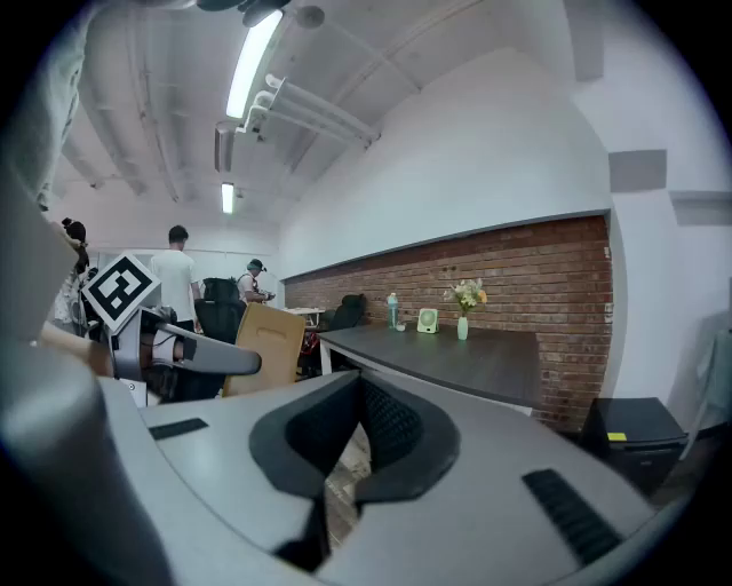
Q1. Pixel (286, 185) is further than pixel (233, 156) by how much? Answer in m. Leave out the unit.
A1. 1.37

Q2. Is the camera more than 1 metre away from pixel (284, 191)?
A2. yep

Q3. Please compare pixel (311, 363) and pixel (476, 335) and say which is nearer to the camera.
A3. pixel (476, 335)

